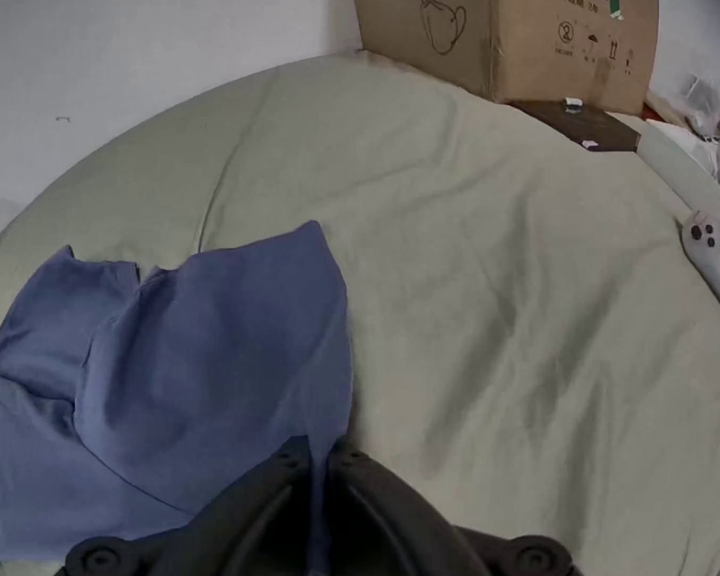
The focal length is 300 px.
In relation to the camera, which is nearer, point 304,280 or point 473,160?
point 304,280

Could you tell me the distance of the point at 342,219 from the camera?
0.747ft

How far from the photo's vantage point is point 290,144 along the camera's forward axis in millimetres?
324

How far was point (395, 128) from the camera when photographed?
0.324m

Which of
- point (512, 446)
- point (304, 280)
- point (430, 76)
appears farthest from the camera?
point (430, 76)

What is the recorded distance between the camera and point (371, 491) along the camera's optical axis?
69 mm

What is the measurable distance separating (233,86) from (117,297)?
69.0cm

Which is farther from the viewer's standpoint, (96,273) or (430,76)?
(430,76)

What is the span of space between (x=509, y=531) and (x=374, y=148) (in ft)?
1.064

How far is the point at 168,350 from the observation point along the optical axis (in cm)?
15.7

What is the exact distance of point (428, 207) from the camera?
230 millimetres

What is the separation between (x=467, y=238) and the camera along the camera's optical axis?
8.11 inches

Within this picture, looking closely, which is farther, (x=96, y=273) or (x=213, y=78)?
(x=213, y=78)

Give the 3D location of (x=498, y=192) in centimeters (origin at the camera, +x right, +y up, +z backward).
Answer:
(11.9, 8.2, -23.7)

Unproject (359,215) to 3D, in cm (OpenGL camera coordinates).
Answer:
(0.0, 5.6, -23.0)

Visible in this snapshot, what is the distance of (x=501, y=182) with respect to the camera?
0.246 metres

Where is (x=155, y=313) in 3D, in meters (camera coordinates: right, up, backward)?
(-0.138, -0.015, -0.172)

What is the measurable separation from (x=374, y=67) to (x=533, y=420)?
0.681 m

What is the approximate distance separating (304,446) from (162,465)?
0.096 m

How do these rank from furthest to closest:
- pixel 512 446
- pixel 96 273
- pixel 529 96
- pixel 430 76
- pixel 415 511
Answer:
pixel 430 76 > pixel 529 96 > pixel 96 273 > pixel 512 446 > pixel 415 511

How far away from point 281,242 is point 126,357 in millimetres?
134

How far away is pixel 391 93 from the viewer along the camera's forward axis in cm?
41.3

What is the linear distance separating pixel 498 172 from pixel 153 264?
1.074ft
